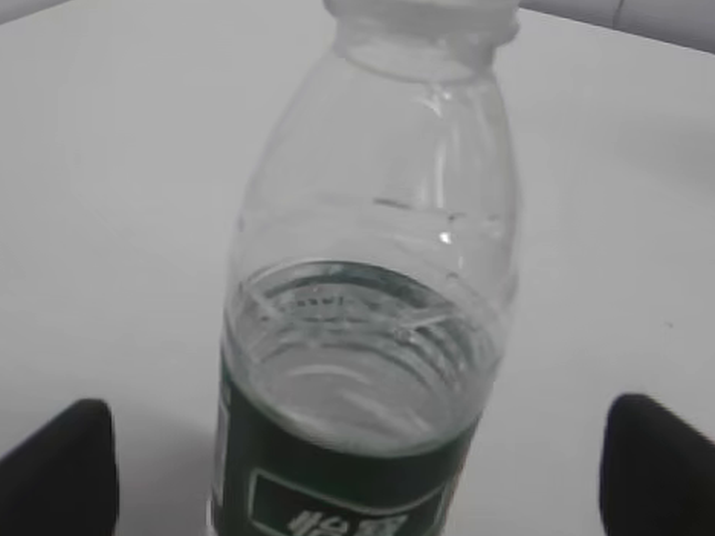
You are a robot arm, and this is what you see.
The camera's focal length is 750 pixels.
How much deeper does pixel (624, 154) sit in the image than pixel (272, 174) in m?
0.079 m.

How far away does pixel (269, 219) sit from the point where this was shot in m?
0.345 m.

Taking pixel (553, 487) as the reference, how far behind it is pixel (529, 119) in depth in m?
0.237 m.

